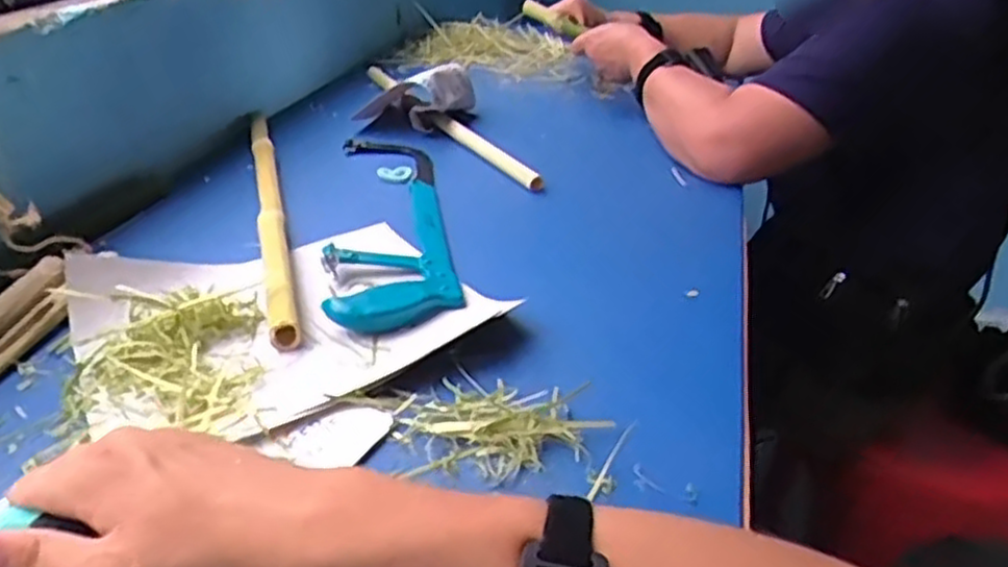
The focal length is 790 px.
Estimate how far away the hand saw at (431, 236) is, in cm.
77.4
